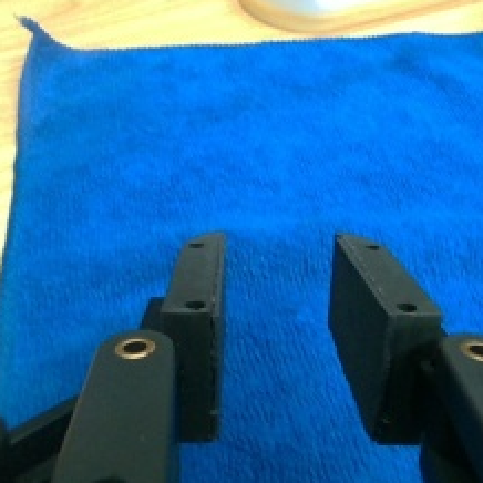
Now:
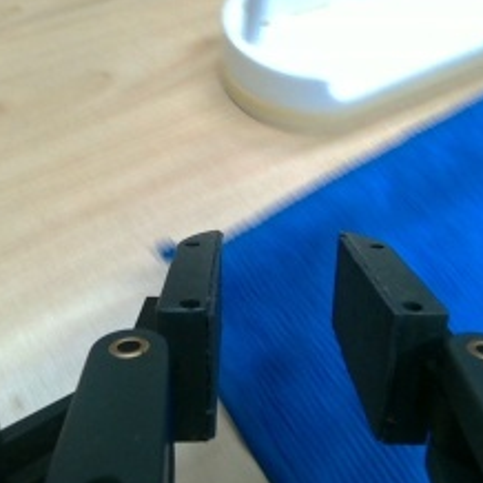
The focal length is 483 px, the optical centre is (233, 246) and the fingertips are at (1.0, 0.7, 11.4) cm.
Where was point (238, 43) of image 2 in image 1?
out of view
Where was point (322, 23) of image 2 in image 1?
out of view
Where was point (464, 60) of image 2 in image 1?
out of view
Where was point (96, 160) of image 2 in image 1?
[148, 38]
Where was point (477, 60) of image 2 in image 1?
out of view
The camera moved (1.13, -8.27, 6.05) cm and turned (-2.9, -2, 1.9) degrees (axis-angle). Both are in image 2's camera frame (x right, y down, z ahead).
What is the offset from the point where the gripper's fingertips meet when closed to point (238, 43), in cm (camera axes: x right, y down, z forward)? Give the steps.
Same point in image 1: out of view, so can't triangulate
Depth by eye: about 17.2 cm
Right of the camera = (x - centre x) * depth / focal length = (238 - 233) * 17.2 / 483 = 0.2 cm
Down from the camera = (y - centre y) * depth / focal length = (43 - 246) * 17.2 / 483 = -7.2 cm
From the fingertips = (right, down, depth) - fingertips = (0.2, -7.2, 17.2) - (1.0, 0.7, 11.4) = (-0.8, -7.9, 5.8) cm
Between the fingers? no
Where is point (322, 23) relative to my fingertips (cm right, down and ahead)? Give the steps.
Same point in image 1: out of view, so can't triangulate
Depth by eye: about 20.4 cm
Right of the camera = (x - centre x) * depth / focal length = (322 - 233) * 20.4 / 483 = 3.8 cm
Down from the camera = (y - centre y) * depth / focal length = (23 - 246) * 20.4 / 483 = -9.4 cm
From the fingertips = (right, down, depth) - fingertips = (3.8, -9.4, 20.4) - (1.0, 0.7, 11.4) = (2.8, -10.1, 9.0) cm
Between the fingers? no
